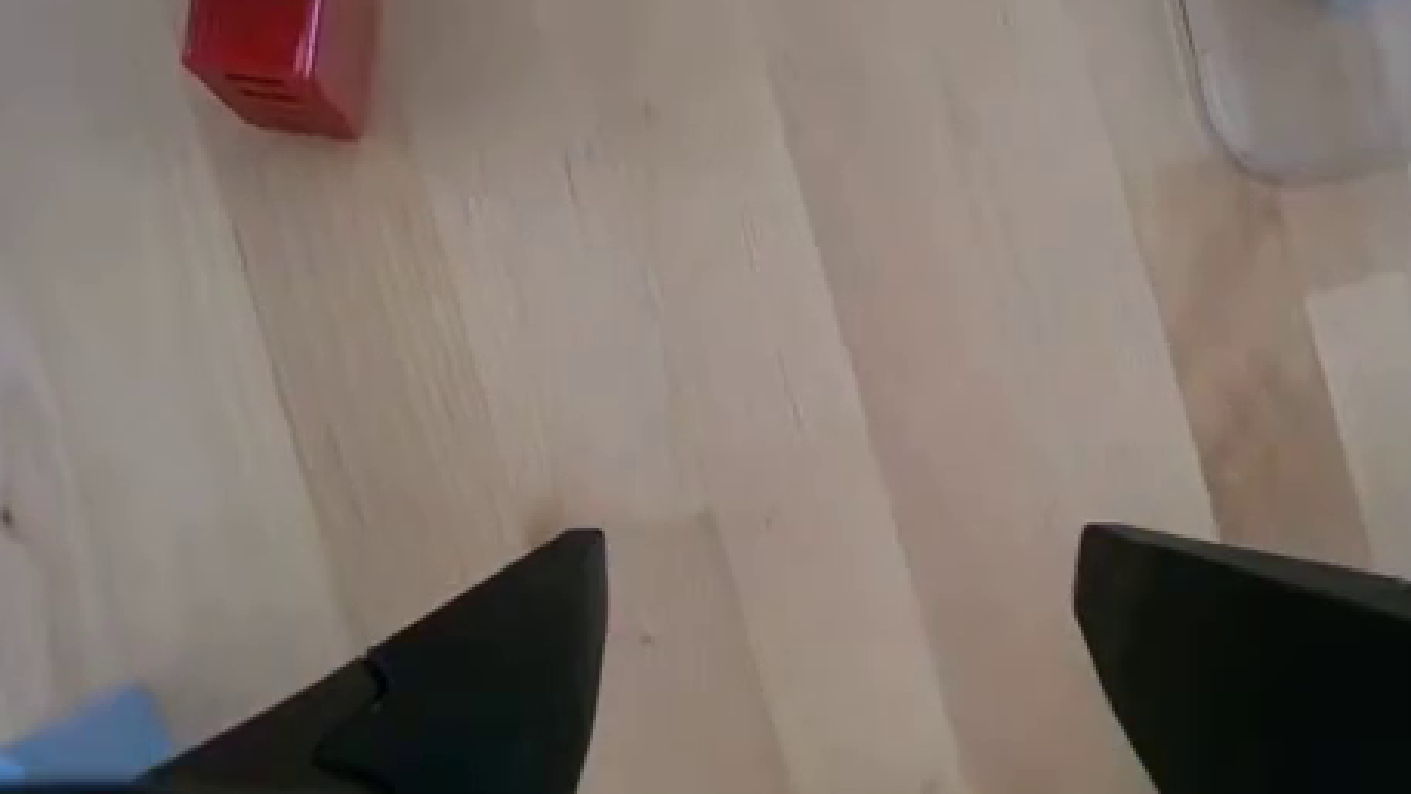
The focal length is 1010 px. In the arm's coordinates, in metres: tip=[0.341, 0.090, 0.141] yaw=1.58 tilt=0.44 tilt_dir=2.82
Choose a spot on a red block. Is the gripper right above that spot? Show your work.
Red block: pixel (282, 26)
Going straight down, the gripper lands at: (709, 512)
Gap right in the picture: about -0.095 m
Gap up in the picture: about 0.102 m
Picture right, in the arm's axes = (cos(yaw), sin(yaw)) = (cos(1.58), sin(1.58)) = (-0.009, 1.000)
Picture up, in the arm's axes = (-sin(yaw), cos(yaw)) = (-1.000, -0.009)
Move = gap right * picture right + gap up * picture up = -0.095 * (-0.009, 1.000) + 0.102 * (-1.000, -0.009) = (-0.101, -0.096) m
Goal = tip + move = (0.341, 0.090) + (-0.101, -0.096) = (0.240, -0.006) m
Distance to move = sqrt((-0.101)^2 + (-0.096)^2) = 0.139 m
Lined up (within 0.02 m)? 0.139 >= 0.02, so no
